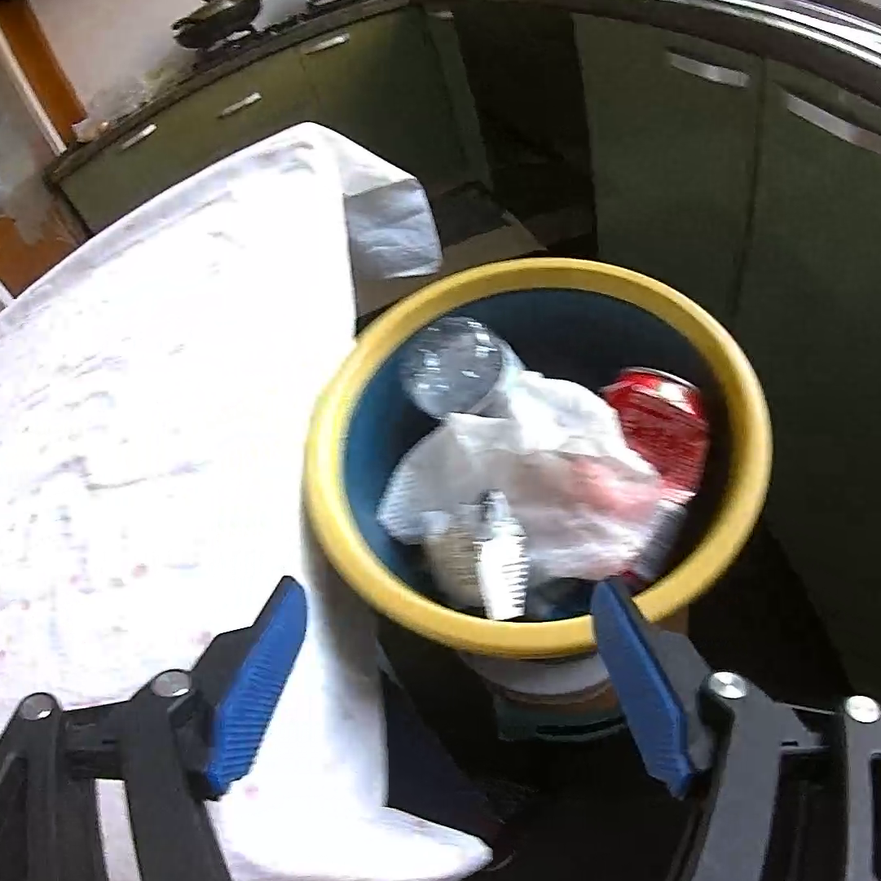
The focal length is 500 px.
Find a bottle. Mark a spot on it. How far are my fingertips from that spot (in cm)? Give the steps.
Where the fingertips would meet: at (452, 597), depth ≈ 12.9 cm
Bottle: at (455, 367), depth ≈ 27.9 cm
Ahead = object depth − fingertip depth = 27.9 − 12.9 = 15.0 cm
Right of the fingertips ≈ 0.3 cm
Down from the fingertips ≈ -8.8 cm
Distance = √(ahead² + right² + down²) = √(15.0² + 0.3² + (-8.8)²) = 17.4 cm
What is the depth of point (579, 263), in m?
0.28
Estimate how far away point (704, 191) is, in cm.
52.1
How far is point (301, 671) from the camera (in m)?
0.19
